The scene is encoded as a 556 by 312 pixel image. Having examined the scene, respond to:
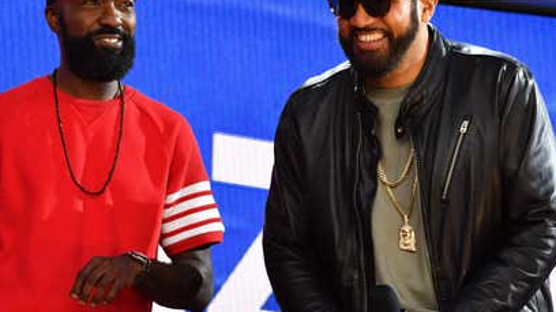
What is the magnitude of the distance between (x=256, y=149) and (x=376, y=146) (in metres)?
6.90

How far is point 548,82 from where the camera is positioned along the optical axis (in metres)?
17.6

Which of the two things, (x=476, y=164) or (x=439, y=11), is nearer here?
(x=476, y=164)

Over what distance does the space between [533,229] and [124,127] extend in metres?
1.37

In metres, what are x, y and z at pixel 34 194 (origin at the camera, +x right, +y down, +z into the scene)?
(-0.67, 0.11, 9.12)

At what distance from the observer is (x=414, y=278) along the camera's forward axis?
8.75m

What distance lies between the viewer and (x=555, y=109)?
1758cm

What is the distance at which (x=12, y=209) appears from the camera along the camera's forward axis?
9.12 metres

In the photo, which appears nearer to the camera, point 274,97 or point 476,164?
point 476,164

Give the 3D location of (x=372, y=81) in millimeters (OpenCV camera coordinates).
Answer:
(260, -206, 9069)

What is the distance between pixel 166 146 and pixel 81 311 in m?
0.72

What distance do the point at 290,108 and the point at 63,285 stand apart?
2.97 ft

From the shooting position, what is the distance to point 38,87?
9.62 meters

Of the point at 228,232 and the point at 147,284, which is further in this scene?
the point at 228,232

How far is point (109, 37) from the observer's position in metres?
9.60

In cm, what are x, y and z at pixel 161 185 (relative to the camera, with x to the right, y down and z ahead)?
(-33, 9, 938)

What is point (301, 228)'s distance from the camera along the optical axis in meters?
9.20

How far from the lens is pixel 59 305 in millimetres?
8948

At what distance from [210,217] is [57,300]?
754 millimetres

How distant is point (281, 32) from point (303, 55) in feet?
0.60

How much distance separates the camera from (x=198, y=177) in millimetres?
9670
